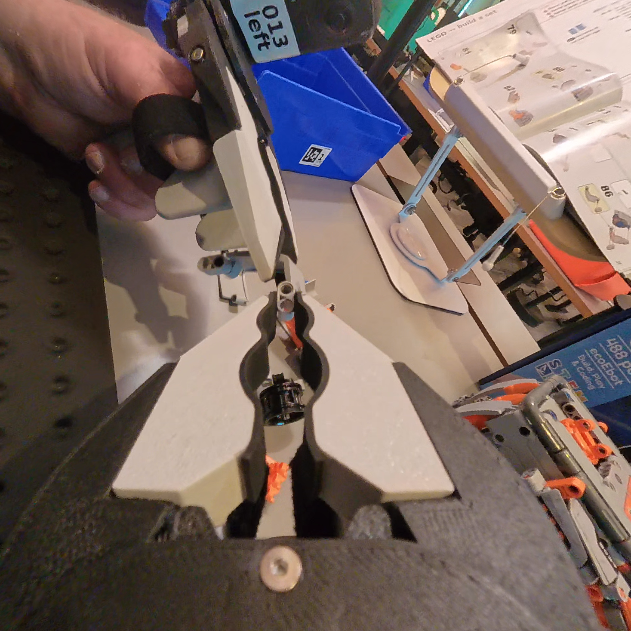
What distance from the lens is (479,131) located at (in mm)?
428

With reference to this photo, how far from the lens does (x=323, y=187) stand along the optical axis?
1.646 feet

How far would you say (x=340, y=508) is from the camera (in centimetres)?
7.2

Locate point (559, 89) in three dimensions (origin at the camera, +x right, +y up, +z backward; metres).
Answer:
(0.265, 0.246, -0.423)

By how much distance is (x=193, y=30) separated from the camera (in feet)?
0.509

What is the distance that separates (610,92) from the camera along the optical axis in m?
0.418

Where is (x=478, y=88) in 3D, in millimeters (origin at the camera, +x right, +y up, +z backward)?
(191, 270, -453)

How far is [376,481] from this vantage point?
65 millimetres

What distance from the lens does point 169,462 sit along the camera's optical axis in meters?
0.064

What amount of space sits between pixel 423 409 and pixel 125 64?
204 mm

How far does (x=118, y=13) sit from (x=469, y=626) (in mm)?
626

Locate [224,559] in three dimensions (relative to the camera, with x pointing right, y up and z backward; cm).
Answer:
(-1.4, -3.6, -4.8)

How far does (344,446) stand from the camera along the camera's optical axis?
0.234 feet

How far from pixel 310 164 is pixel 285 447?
0.378 meters

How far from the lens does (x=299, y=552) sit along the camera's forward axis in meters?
0.050

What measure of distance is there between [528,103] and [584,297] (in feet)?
4.659
